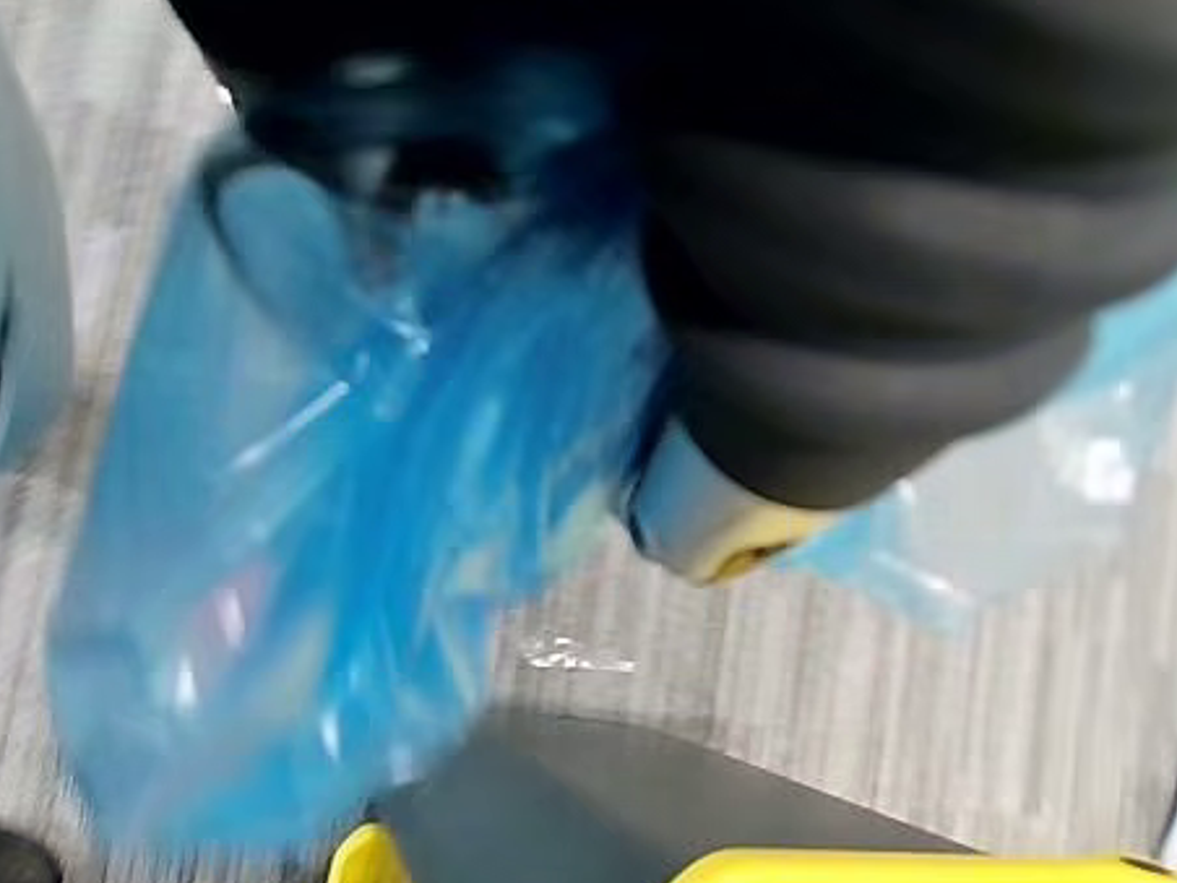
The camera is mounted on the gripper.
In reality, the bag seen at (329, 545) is 5.7 cm wide.
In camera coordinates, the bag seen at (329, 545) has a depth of 9.8 cm.
